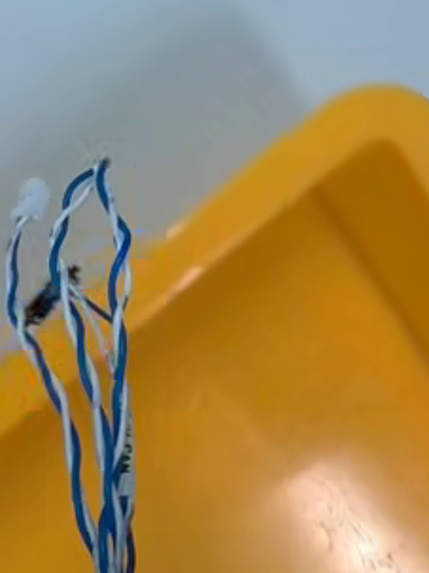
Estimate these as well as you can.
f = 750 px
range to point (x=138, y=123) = 28.1 cm
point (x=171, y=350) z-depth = 28.7 cm
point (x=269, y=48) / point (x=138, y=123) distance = 5.5 cm
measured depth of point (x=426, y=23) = 30.8 cm
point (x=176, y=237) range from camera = 22.2 cm
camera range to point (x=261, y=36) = 29.2 cm
